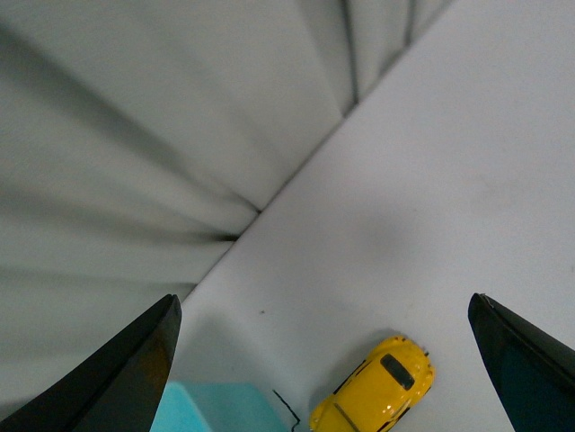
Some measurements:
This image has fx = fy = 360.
**What 3D move, in the hand's own frame, puts the fingertips on the toy at (377, 390)? A rough figure will do. Don't use digits.**
Right two inches / down six inches / forward three inches

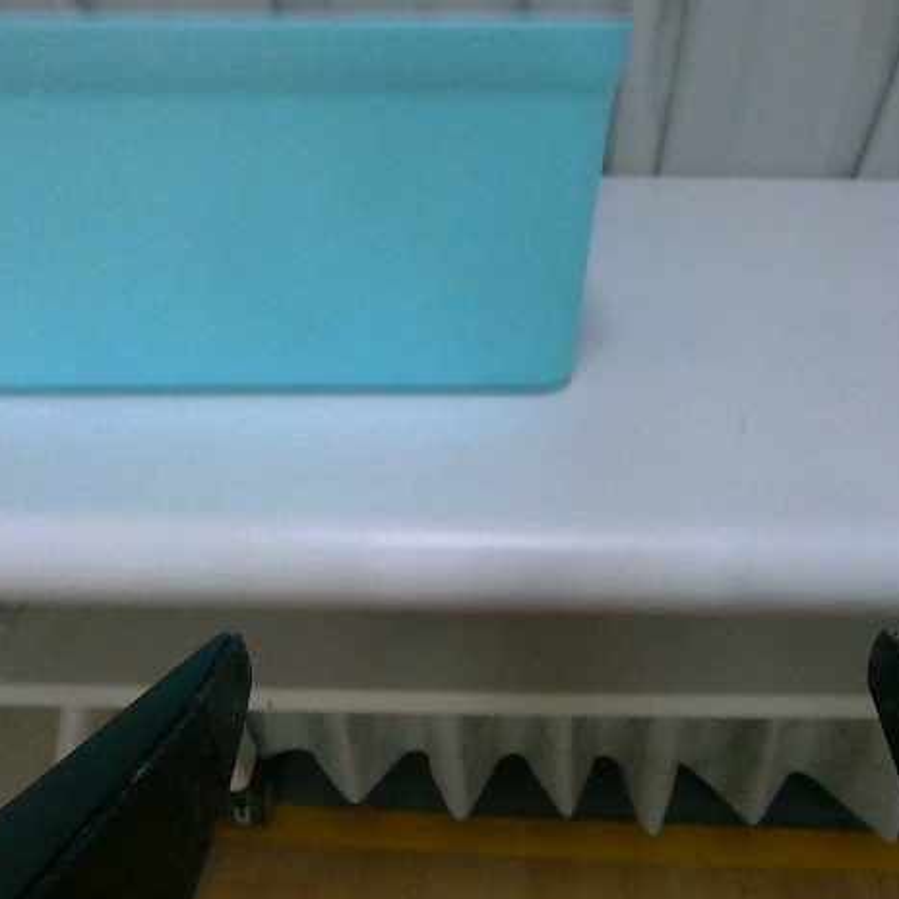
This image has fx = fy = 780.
**What 3D move, in the hand's own frame, puts the fingertips on the teal box at (225, 204)? A rough figure will do. Don't use digits.**
Left three inches / up one inch / forward seven inches

